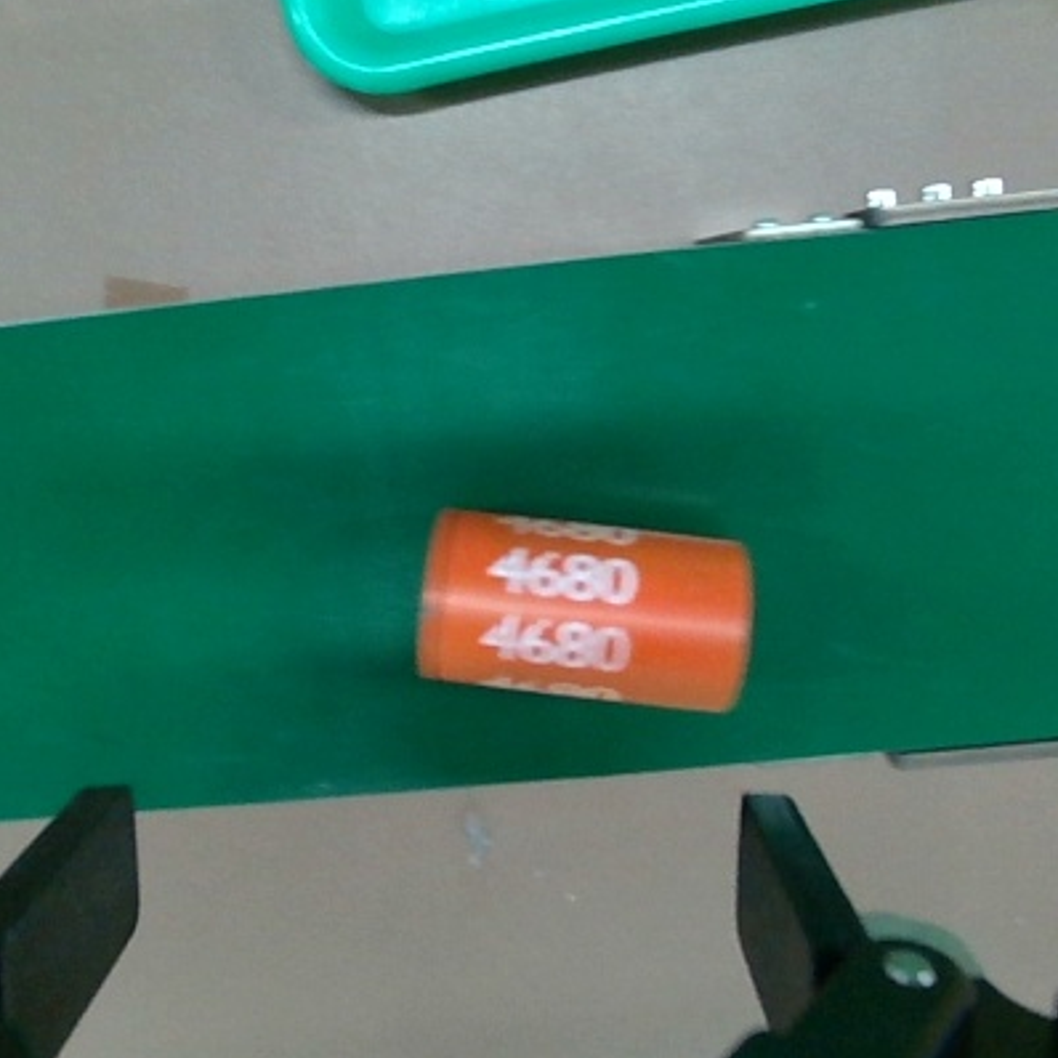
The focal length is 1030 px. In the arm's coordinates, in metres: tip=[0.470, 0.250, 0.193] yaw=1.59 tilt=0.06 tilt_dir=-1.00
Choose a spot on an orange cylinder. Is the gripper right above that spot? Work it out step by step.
Orange cylinder: pixel (588, 612)
Where the gripper would land: (484, 642)
Offset right in the image ≈ 0.025 m
Offset up in the image ≈ 0.007 m
Image right, in the arm's axes = (cos(yaw), sin(yaw)) = (cos(1.59), sin(1.59)) = (-0.019, 1.000)
Image up, in the arm's axes = (-sin(yaw), cos(yaw)) = (-1.000, -0.019)
Move = offset right * image right + offset up * image up = 0.025 * (-0.019, 1.000) + 0.007 * (-1.000, -0.019) = (-0.007, 0.025) m
Goal = tip + move = (0.470, 0.250) + (-0.007, 0.025) = (0.463, 0.275) m
Length of the move = sqrt((-0.007)^2 + 0.025^2) = 0.026 m
Lined up (within 0.02 m)? 0.026 >= 0.02, so no
